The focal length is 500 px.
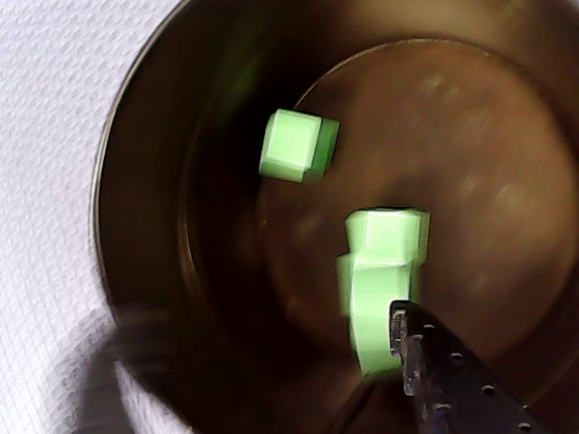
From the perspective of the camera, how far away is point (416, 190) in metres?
0.186

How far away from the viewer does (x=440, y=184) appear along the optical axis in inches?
7.24

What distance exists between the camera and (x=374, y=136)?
18.6 cm

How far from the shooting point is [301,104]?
0.188 meters

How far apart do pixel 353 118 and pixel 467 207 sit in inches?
2.16

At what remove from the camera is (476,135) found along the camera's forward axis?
0.180m

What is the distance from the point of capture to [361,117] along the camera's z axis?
0.186m

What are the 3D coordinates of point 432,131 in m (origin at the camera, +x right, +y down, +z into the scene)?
(0.041, -0.031, 0.184)

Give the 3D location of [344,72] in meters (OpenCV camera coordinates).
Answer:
(0.007, -0.054, 0.186)

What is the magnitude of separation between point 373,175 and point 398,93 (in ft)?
0.109

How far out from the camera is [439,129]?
184 mm

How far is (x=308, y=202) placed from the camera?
0.188 m

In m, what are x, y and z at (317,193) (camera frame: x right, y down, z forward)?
(-0.003, -0.008, 0.188)

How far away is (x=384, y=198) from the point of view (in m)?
0.187
